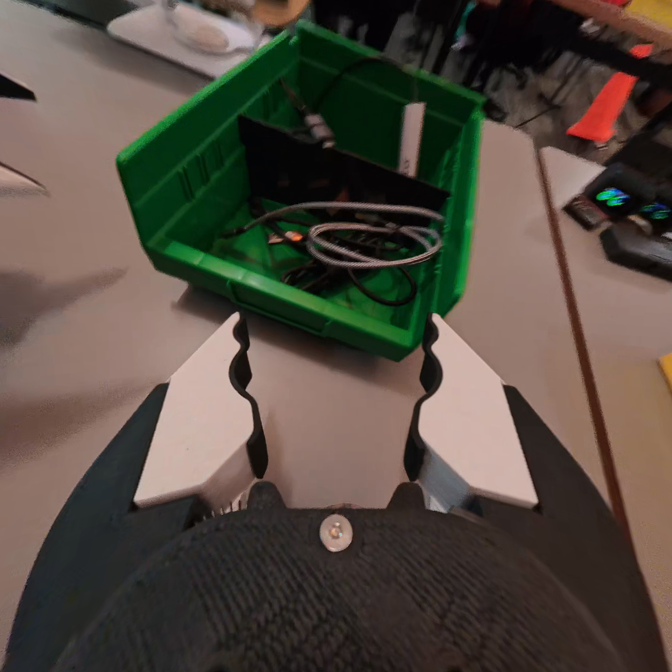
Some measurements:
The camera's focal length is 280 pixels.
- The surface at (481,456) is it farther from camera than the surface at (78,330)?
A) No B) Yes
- A
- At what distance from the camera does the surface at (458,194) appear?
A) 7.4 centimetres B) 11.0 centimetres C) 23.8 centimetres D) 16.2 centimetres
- C
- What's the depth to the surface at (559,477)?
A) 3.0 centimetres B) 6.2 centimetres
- B
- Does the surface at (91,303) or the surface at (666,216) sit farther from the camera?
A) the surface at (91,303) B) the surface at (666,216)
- B
